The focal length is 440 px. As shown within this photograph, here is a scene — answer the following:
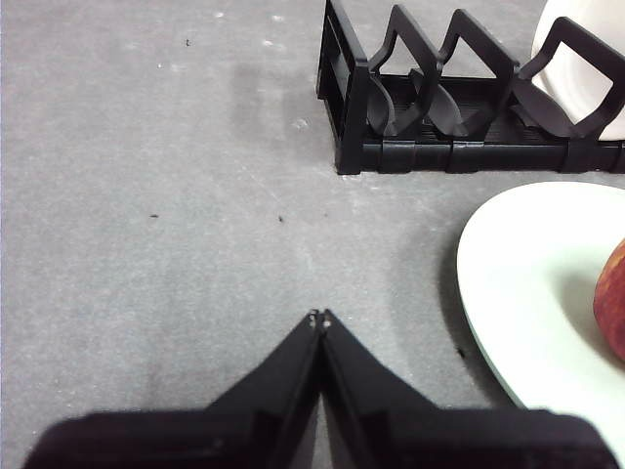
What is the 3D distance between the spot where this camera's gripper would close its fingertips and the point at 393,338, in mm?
103

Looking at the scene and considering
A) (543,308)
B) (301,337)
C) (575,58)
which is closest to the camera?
(301,337)

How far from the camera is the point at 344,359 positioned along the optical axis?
98 millimetres

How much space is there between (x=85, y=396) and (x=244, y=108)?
0.241 metres

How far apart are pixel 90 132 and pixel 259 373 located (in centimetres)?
28.3

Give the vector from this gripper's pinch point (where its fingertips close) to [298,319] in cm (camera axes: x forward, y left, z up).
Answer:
(9.7, 1.2, -1.2)

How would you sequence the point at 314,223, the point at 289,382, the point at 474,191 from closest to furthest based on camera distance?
the point at 289,382 → the point at 314,223 → the point at 474,191

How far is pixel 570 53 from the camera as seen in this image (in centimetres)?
38.9

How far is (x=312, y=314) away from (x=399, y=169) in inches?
8.13

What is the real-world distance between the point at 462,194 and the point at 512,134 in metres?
0.095

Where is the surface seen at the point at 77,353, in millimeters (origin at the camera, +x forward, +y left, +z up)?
(197, 107, -52)

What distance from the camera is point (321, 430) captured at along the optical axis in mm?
184

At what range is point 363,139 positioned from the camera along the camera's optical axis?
0.301m

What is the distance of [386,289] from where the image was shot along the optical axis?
0.784ft

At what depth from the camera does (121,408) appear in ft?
0.598

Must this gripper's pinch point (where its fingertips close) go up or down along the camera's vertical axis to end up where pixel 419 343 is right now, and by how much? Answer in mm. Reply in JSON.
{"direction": "down", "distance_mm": 23}

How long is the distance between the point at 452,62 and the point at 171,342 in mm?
404

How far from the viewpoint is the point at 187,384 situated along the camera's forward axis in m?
0.192

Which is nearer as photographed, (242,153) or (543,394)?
(543,394)

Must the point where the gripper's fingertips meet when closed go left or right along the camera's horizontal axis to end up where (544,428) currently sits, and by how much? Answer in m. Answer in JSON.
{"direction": "right", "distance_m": 0.026}

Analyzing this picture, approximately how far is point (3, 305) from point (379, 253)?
0.628 feet

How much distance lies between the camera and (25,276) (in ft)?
0.730

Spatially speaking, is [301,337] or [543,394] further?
[543,394]

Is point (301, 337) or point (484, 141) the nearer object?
point (301, 337)

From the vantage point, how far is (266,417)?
6.3 cm

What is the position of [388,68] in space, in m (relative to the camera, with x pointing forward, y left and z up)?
(0.427, -0.066, 0.160)

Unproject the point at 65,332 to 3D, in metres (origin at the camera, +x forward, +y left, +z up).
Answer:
(0.204, 0.116, -0.045)
